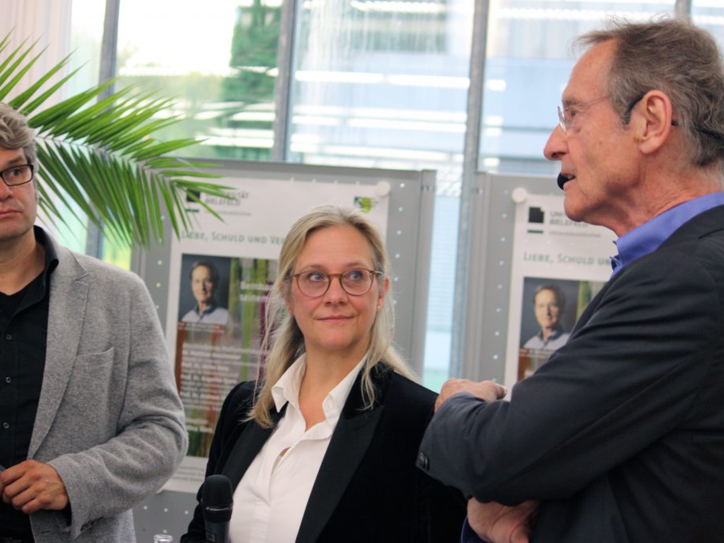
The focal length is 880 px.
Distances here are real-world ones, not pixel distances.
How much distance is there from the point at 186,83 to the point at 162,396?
4.28 m

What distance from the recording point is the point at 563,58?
6210 millimetres

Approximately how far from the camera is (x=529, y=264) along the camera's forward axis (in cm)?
416

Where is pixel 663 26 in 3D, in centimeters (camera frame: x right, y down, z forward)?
(53, -43, 155)

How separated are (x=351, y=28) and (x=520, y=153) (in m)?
1.54

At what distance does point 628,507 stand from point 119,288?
1.77 m

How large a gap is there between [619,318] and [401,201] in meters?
2.81

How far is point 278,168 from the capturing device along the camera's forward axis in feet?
13.9

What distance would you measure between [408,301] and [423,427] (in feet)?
6.16

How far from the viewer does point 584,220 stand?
162 centimetres

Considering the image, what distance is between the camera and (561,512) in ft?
4.69

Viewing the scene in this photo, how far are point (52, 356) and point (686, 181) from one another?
1771 mm

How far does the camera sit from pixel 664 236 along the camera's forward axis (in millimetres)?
1470

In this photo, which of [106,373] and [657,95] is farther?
[106,373]

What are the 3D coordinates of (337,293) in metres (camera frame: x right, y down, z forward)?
(-0.07, 0.06, 2.32)

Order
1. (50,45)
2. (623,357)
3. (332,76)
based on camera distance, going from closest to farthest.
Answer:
1. (623,357)
2. (50,45)
3. (332,76)

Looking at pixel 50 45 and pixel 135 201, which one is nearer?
pixel 135 201

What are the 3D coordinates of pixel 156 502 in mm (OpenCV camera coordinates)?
(-976, 1099, 4162)

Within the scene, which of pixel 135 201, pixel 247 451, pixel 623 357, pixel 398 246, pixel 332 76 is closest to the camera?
pixel 623 357

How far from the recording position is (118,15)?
21.4 ft

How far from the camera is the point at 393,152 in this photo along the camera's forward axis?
637 centimetres

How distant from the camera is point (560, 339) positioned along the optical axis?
13.6 feet

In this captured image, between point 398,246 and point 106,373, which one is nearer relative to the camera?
point 106,373
